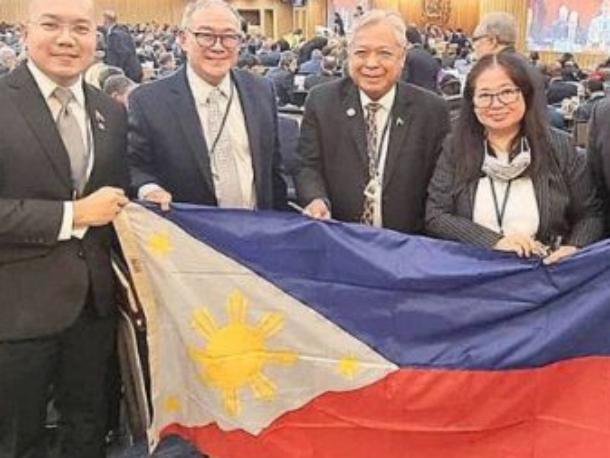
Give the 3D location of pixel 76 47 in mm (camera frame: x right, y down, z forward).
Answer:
(-646, -528, 1685)

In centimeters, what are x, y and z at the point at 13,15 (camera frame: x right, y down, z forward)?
(-1331, -1000, 2716)

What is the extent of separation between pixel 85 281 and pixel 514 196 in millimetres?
1407

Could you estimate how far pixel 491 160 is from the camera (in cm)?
200

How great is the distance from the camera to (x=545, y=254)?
1850mm

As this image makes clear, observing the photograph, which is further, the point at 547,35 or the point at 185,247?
the point at 547,35

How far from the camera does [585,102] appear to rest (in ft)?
19.9

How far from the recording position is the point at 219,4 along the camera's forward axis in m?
2.20

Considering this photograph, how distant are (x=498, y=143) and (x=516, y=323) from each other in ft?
2.01

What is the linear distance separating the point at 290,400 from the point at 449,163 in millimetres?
997

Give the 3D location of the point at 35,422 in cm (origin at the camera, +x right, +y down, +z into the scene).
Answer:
(-76, 54, 186)

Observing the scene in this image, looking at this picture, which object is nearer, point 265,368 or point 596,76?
point 265,368

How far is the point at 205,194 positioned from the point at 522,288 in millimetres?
1190

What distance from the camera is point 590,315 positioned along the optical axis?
1.80 m

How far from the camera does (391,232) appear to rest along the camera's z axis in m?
1.99

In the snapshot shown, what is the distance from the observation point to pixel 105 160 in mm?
1848

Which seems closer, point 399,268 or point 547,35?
point 399,268

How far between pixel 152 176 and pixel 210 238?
1.45 feet

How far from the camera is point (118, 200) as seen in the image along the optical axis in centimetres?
173

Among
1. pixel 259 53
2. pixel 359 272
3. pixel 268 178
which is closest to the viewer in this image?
pixel 359 272

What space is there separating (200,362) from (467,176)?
44.5 inches

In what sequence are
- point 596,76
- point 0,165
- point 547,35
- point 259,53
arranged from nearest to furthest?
point 0,165, point 596,76, point 259,53, point 547,35

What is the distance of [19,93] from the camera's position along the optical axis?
5.46 feet
